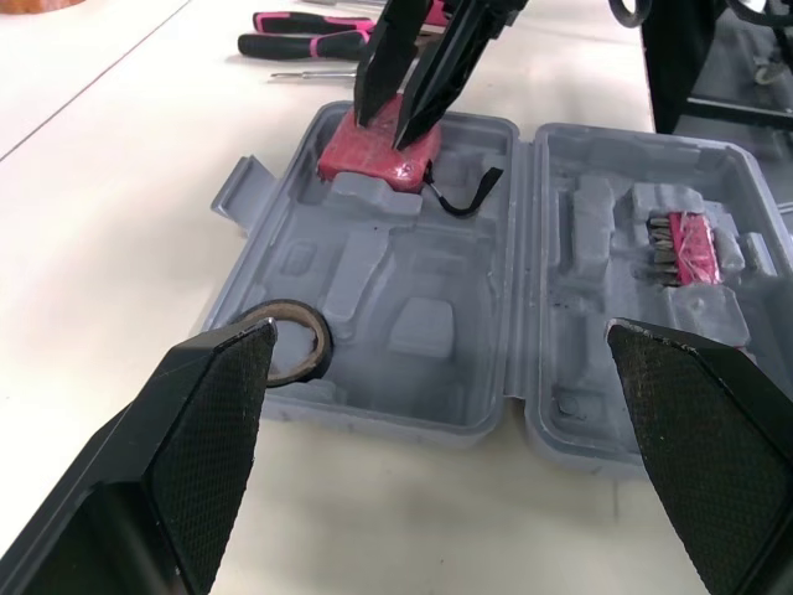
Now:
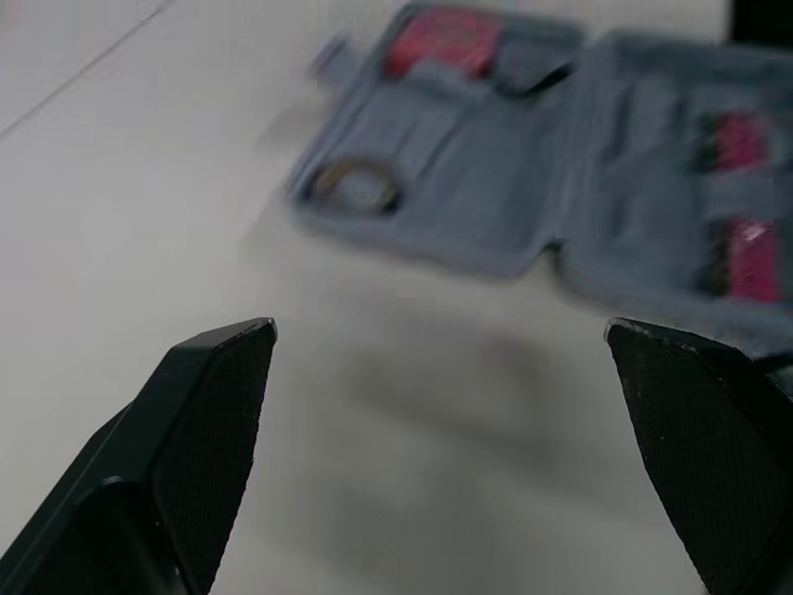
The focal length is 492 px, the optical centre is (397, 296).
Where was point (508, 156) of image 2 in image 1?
[451, 280]
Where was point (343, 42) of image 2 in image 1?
[253, 162]
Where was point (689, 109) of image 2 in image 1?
[636, 206]
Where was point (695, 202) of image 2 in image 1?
[660, 318]
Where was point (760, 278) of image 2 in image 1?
hidden
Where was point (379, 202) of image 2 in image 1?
[309, 358]
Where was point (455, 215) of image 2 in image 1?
[396, 364]
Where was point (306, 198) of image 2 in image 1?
hidden
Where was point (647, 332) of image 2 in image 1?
on the gripper
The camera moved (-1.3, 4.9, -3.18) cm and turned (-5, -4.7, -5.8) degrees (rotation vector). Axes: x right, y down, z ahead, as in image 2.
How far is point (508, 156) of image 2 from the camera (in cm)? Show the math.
Match in image 1: (451, 280)
Lens distortion: small
Without the rotation = (451, 280) rotated by (5, 4.7, 5.8) degrees = (496, 244)
Parallax in y = 244 - 156 = 88 px
Pixels from centre = 244 - 296 = -52 px
Depth = (focal length * move down - pixels from centre * move ahead) / parallax = (492 * 4.9 - (-52) * (-3.18)) / 88 = (2410.8 - 165.36) / 88 = 2245.44 / 88 = 25.5 cm
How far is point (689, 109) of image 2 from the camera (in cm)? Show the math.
Match in image 1: (636, 206)
Lens distortion: small
Without the rotation = (636, 206) rotated by (5, 4.7, 5.8) degrees = (704, 184)
Parallax in y = 184 - 109 = 75 px
Pixels from centre = 184 - 296 = -112 px
Depth = (focal length * move down - pixels from centre * move ahead) / parallax = (492 * 4.9 - (-112) * (-3.18)) / 75 = (2410.8 - 356.16) / 75 = 2054.64 / 75 = 27.4 cm
